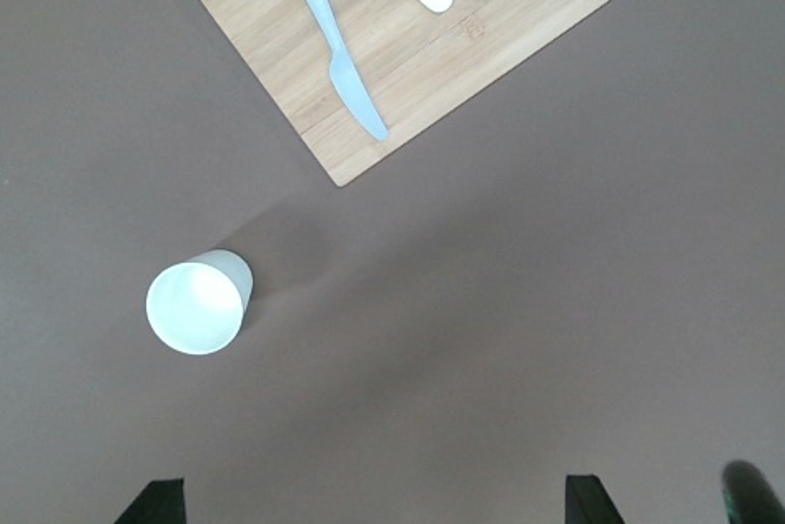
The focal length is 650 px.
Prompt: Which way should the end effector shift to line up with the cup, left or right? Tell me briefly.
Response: Left, that's it.

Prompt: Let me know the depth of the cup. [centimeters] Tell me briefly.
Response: Approximately 51.3 cm.

